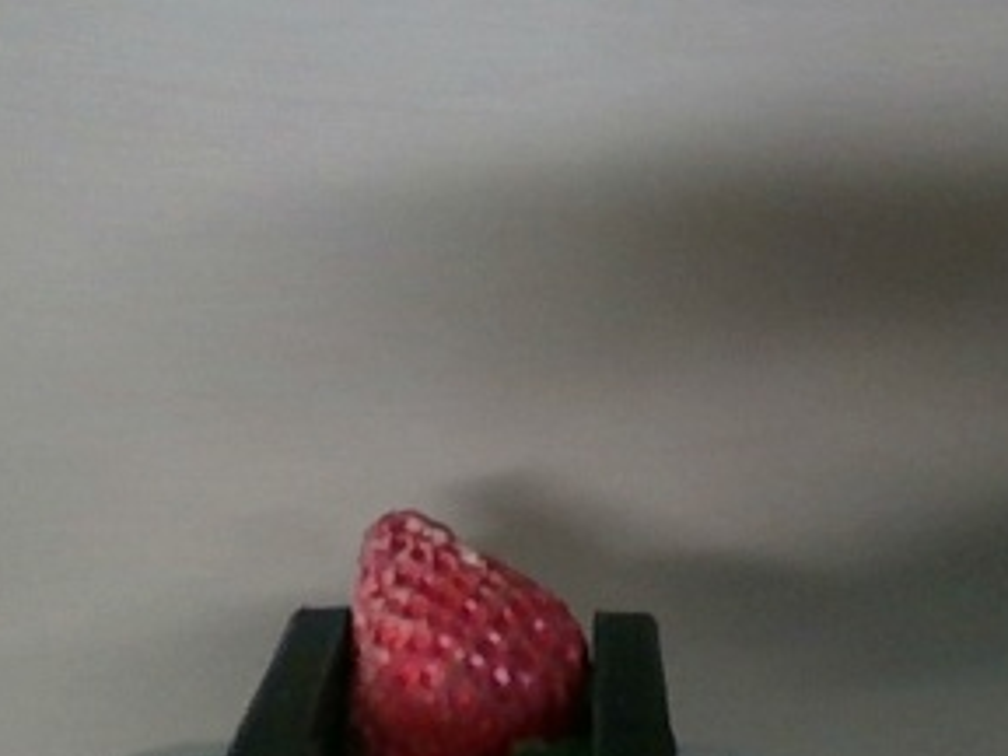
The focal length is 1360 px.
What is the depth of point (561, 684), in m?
0.14
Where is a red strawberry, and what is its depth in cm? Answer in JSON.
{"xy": [467, 726], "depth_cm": 14.0}
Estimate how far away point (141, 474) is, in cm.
19.1
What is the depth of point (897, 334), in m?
0.18
